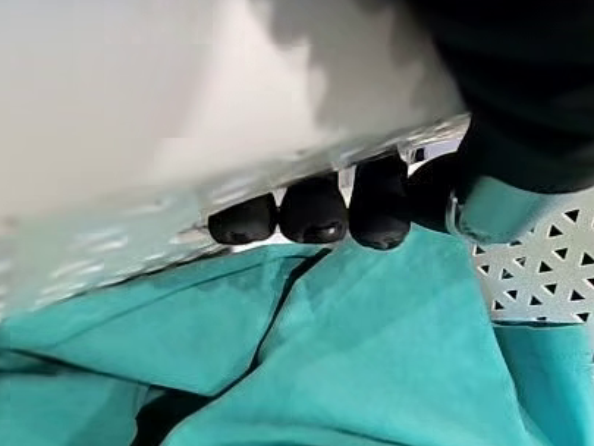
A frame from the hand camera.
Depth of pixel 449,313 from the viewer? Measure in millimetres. 187 millimetres
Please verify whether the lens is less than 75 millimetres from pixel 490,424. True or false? false
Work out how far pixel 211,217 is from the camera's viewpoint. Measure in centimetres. 10.0 centimetres
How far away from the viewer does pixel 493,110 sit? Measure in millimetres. 69 millimetres
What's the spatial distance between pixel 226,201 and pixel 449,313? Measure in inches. 5.2 inches
